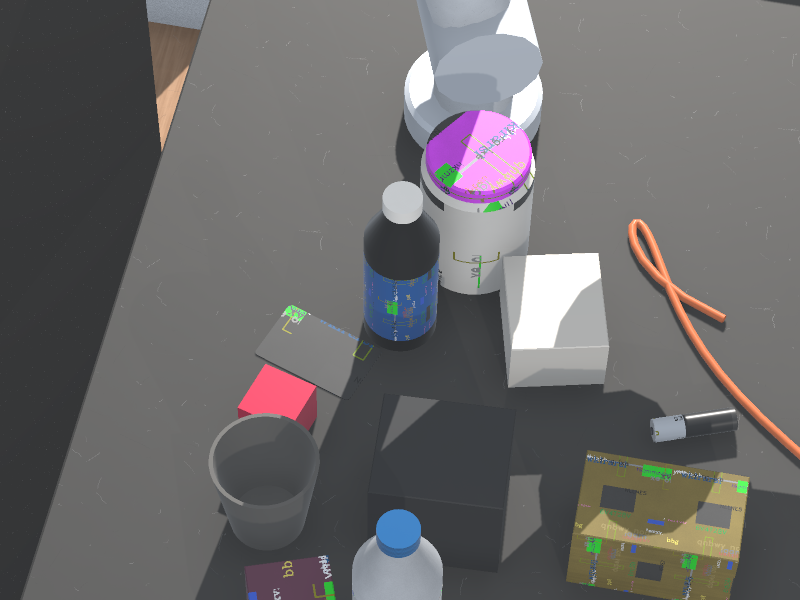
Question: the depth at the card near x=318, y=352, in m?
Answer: 2.04 meters

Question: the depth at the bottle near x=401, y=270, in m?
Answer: 1.95 meters

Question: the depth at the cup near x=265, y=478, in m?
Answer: 1.97 meters

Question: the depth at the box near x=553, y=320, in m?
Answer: 2.00 meters

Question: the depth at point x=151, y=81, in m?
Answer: 3.06 meters

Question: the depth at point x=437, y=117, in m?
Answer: 2.13 meters

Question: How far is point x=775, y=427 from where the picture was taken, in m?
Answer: 2.00 meters

